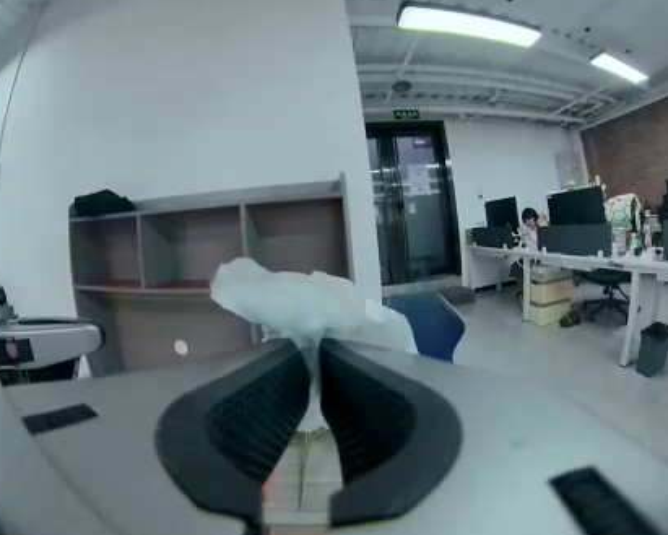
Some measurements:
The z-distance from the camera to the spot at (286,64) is 0.607m.
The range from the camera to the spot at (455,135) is 3.109m.
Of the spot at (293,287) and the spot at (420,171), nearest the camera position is the spot at (293,287).
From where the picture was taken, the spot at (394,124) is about 3.157m away.
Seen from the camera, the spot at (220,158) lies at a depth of 0.645m.
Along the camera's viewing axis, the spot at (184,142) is 0.627m out.
